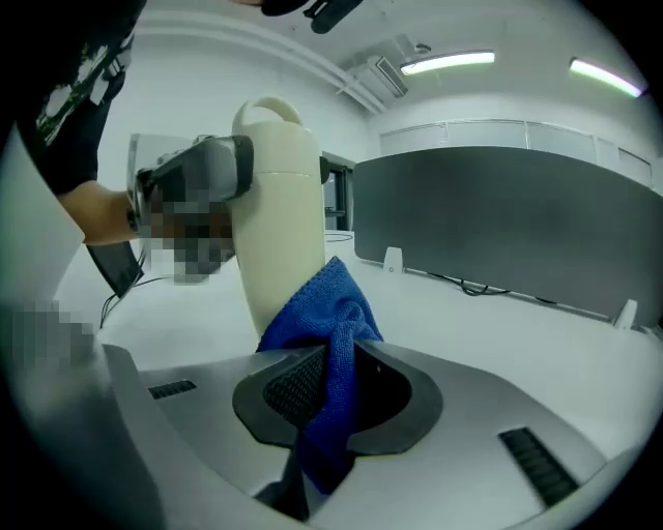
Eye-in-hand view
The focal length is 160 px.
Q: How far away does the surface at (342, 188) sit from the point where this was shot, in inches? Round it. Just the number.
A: 104
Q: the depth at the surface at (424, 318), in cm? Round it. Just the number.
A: 19
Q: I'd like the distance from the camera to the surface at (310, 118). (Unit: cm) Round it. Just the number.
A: 156
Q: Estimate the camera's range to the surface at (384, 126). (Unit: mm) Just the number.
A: 2156
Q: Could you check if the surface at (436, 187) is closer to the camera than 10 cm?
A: no
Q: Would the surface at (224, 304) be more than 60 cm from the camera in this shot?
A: no
